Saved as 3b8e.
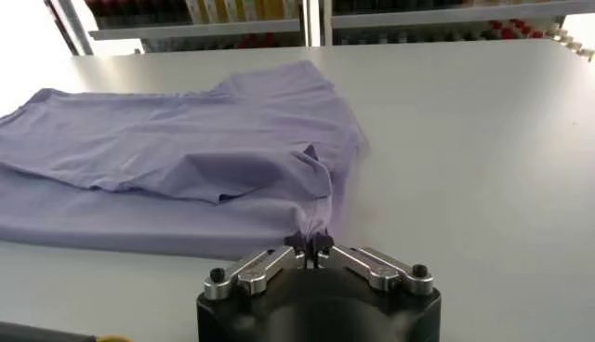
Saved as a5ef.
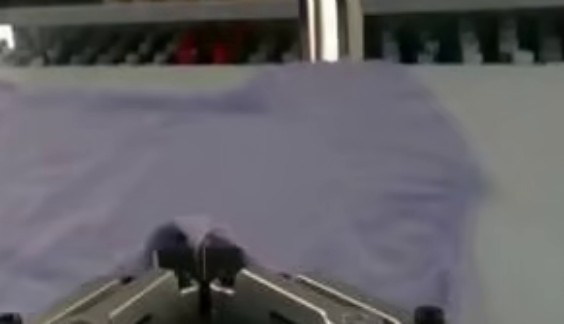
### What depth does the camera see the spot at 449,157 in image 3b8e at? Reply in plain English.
Seen from the camera, the spot at 449,157 in image 3b8e lies at a depth of 33.4 centimetres.

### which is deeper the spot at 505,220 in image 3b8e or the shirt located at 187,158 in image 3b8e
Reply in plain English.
In terms of distance to the camera, between the spot at 505,220 in image 3b8e and the shirt located at 187,158 in image 3b8e the larger belongs to the shirt located at 187,158 in image 3b8e.

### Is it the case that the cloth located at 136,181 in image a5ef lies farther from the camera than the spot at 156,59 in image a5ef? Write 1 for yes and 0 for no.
0

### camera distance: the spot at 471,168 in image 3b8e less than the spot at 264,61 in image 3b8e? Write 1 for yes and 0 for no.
1

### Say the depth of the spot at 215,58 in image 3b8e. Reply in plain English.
The scene depth at the spot at 215,58 in image 3b8e is 63.8 centimetres.

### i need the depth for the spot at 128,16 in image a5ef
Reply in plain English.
Relative to the camera, the spot at 128,16 in image a5ef sits at a depth of 129.1 centimetres.

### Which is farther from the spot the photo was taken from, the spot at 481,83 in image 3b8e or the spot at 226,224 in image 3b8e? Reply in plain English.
Of the pair the spot at 481,83 in image 3b8e and the spot at 226,224 in image 3b8e, the one farther out is the spot at 481,83 in image 3b8e.

